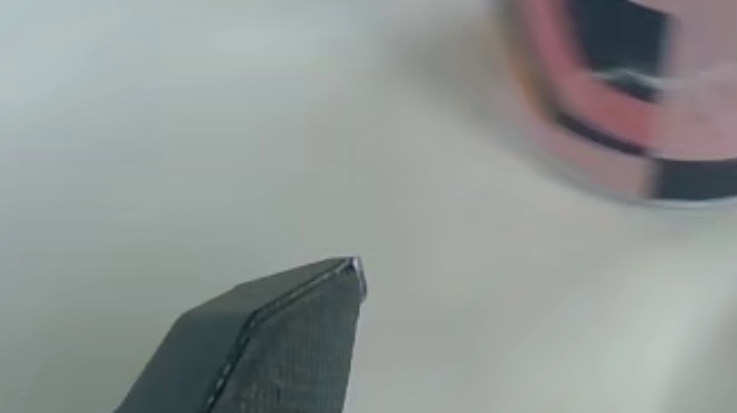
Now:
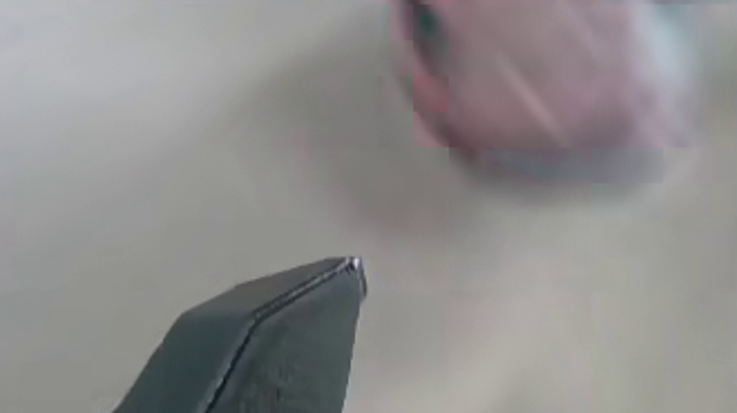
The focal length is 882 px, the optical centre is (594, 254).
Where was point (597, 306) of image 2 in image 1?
out of view
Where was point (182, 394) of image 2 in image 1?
on the gripper
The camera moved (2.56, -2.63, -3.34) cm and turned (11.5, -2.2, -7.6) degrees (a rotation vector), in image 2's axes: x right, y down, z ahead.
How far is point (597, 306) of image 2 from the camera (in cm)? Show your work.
Match in image 1: out of view, so can't triangulate
Depth ≈ 20.9 cm
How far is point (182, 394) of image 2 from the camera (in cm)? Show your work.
Match in image 1: it moves with the camera, so can't triangulate
Depth ≈ 6.5 cm
